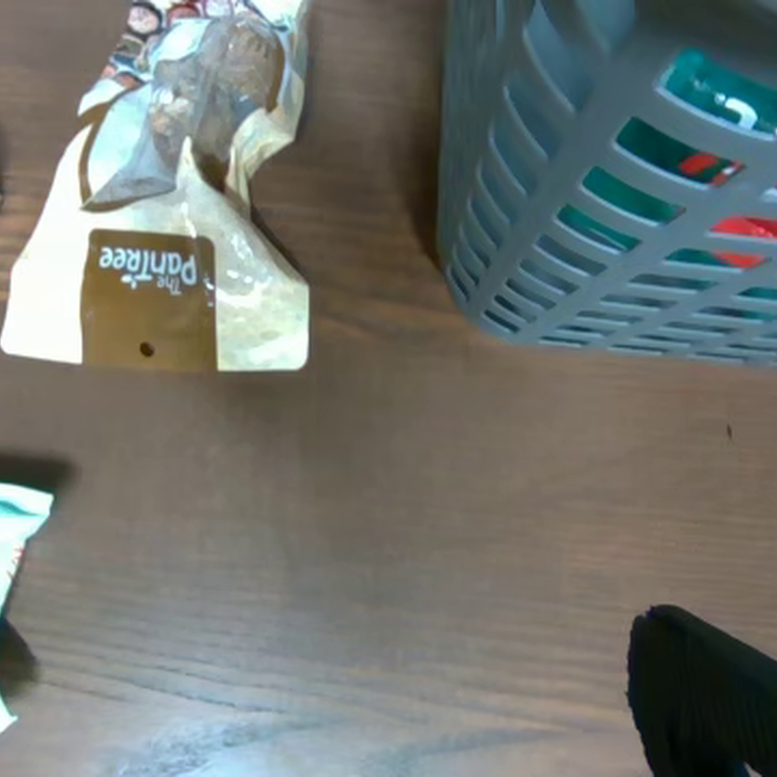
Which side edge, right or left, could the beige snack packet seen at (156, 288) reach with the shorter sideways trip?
Left.

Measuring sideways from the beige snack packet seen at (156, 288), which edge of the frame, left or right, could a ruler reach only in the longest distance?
Right.

